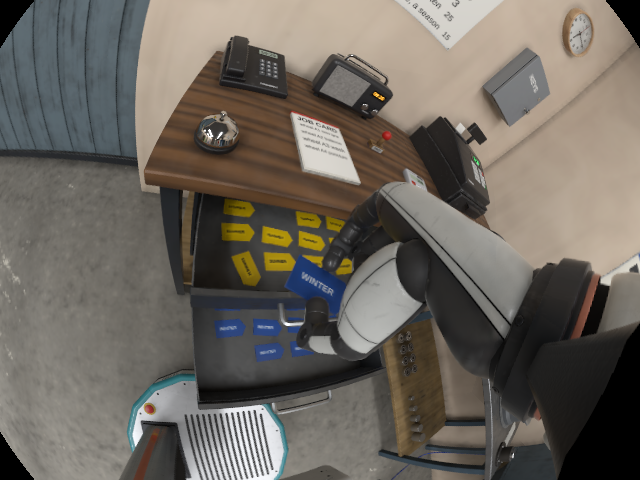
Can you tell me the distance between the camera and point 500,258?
6.5 centimetres

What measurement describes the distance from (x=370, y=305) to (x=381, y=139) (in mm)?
635

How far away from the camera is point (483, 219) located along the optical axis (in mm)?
1149

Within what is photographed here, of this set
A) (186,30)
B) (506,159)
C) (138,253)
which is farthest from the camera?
(506,159)

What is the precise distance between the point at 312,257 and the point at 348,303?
1.339 feet

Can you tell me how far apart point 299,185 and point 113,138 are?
1.27 m

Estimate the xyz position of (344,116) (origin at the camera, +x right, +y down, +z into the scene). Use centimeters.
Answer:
(8.1, -40.9, 66.5)

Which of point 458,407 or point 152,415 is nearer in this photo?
point 152,415

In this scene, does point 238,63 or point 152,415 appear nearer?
point 238,63

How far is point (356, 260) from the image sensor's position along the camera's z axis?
0.669 feet

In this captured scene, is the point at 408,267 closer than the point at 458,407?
Yes

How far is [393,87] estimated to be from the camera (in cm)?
74.1

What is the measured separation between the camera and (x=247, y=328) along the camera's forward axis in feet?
1.56

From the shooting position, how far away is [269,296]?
12.93 inches

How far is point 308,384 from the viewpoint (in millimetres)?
434

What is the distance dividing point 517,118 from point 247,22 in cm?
131.1

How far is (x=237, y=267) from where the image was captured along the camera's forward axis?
0.42 metres

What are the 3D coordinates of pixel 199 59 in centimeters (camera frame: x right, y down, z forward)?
(-41.5, -62.1, 51.7)

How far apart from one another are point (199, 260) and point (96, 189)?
1.22 metres

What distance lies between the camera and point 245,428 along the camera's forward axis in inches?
23.52

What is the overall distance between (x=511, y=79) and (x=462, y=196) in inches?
25.55

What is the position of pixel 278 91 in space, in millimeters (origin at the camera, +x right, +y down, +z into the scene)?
(-110, -393, 498)

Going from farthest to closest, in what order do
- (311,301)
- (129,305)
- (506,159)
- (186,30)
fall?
1. (506,159)
2. (129,305)
3. (186,30)
4. (311,301)
